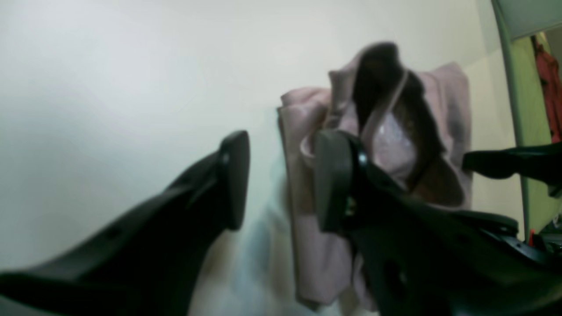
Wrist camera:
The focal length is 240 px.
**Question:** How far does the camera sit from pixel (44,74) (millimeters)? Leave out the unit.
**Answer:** 119

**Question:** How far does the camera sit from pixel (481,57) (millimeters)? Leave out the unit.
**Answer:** 403

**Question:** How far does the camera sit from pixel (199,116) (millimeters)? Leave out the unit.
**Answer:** 157

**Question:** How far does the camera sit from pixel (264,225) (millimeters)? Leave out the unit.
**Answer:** 171

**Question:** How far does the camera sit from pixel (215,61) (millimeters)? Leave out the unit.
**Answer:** 166

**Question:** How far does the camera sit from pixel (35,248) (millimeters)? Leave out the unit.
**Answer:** 111

